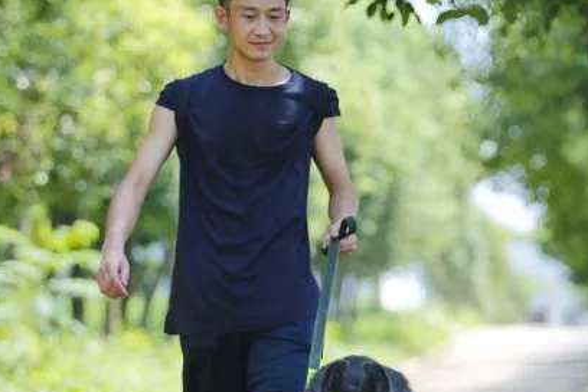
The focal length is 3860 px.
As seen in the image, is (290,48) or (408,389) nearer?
(408,389)

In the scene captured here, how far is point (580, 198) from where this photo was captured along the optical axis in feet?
204

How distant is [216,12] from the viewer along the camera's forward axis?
48.7 feet

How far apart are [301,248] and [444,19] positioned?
13.8 feet

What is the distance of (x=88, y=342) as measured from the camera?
161ft

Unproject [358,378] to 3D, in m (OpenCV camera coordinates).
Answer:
(0.21, 0.60, 12.60)

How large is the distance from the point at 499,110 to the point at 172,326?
165 ft

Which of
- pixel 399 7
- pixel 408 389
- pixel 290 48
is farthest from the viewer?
pixel 290 48

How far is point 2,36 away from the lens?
42146 millimetres

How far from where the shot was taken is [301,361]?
14282mm

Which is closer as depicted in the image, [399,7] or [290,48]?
[399,7]

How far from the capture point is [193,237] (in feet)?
47.2

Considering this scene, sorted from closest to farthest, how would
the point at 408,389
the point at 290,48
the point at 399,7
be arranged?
1. the point at 408,389
2. the point at 399,7
3. the point at 290,48

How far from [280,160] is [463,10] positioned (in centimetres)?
471

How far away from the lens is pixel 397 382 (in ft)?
44.9

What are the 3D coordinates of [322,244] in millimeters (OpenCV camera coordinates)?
(105, 181, 14444)

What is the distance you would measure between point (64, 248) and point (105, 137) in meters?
3.91

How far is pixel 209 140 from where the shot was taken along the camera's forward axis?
46.8 feet

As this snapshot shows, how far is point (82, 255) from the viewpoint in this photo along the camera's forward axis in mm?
44202

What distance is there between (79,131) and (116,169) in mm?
6292

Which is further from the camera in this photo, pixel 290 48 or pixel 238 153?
pixel 290 48

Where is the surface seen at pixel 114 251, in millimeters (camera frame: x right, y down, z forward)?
(-637, 197, 13691)

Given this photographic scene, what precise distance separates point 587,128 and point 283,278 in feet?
123
